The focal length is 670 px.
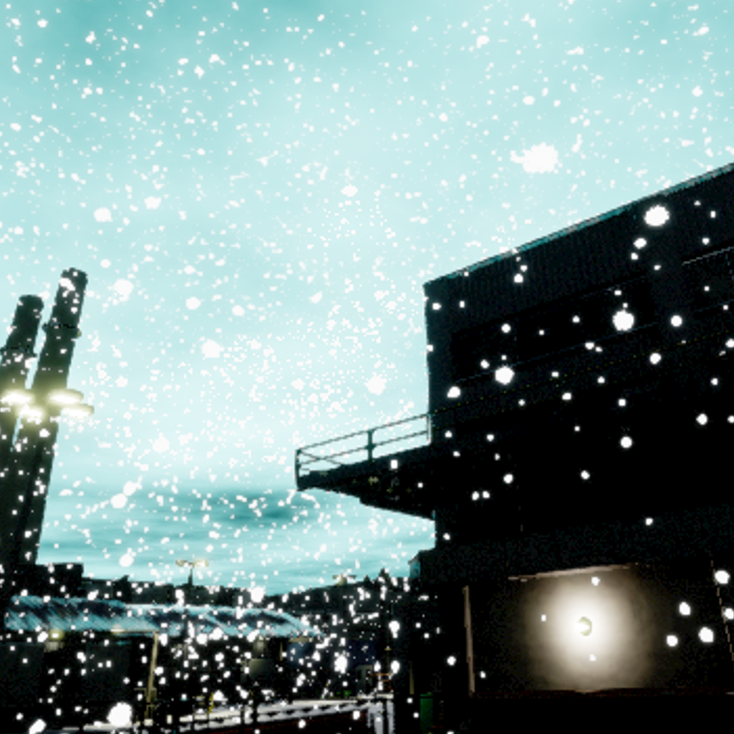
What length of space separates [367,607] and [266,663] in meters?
11.7

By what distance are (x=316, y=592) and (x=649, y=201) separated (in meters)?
65.8

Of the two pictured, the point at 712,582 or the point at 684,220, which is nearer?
the point at 712,582

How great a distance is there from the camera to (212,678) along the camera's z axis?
2549 inches

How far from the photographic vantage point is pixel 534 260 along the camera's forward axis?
2183cm

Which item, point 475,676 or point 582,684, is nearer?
point 582,684

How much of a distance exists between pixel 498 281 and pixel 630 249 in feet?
15.3

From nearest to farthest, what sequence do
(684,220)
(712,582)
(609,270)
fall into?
(712,582)
(684,220)
(609,270)

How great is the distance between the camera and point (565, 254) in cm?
2108

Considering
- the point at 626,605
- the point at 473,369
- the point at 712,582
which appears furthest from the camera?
the point at 473,369

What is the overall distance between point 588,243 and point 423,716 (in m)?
19.6

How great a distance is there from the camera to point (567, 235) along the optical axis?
21.2 metres

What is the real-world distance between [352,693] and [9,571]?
56.0 meters

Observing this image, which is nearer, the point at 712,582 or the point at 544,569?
the point at 712,582

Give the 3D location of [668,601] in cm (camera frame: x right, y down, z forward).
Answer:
(749, 568, 1633)

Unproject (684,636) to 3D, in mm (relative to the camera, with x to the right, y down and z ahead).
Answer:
(7670, 6356, 15888)

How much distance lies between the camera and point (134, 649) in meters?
64.4

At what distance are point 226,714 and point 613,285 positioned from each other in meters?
42.8

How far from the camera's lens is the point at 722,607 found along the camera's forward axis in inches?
603

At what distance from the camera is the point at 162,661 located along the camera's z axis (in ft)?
217

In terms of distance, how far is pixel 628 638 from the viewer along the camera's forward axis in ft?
54.9

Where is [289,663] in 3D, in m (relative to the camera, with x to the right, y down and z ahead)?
(-7.62, 31.27, 76.26)

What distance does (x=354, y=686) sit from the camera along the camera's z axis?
73177mm
